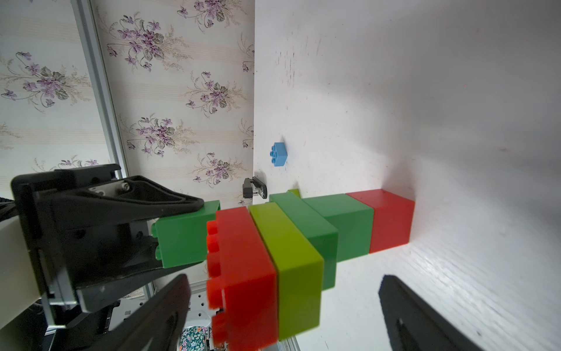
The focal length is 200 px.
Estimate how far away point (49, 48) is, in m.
0.469
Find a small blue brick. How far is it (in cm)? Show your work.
Location: (277, 154)
Endpoints: (275, 142), (281, 165)
Size in pixels = sqrt((281 - 275)^2 + (165 - 142)^2) = 24 px
Real size: about 4.3 cm
Depth = focal length * real size / size in pixels = 200 * 4.3 / 24 = 35.8 cm
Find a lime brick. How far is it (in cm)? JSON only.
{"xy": [297, 260], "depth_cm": 7.9}
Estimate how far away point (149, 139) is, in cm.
60.3
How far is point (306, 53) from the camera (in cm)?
27.7
